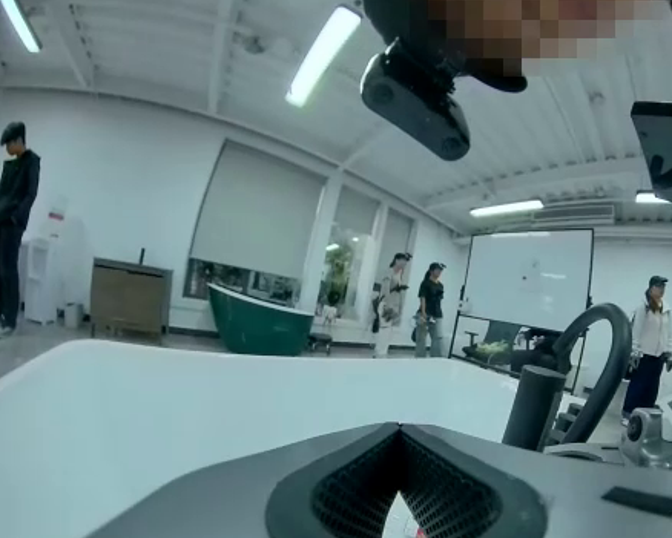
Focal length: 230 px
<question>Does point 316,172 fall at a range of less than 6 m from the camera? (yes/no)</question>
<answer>Yes</answer>
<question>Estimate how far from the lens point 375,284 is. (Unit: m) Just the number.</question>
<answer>3.87</answer>
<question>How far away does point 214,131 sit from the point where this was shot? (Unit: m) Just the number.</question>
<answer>2.88</answer>
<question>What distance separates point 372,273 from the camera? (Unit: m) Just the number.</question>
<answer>3.84</answer>
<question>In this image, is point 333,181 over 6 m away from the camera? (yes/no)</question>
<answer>No</answer>
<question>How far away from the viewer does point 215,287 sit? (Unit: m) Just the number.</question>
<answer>2.34</answer>
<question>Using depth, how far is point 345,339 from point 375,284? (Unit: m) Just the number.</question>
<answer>1.05</answer>
